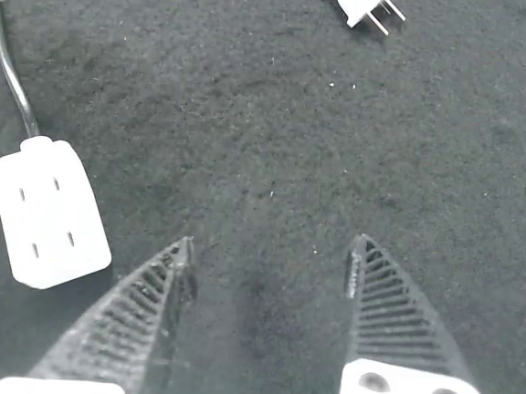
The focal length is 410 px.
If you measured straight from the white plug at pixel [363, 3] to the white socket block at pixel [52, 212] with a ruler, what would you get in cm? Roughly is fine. ~16 centimetres.
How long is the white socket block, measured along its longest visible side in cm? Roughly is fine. ~5 centimetres.
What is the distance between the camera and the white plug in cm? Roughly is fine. ~19 centimetres.
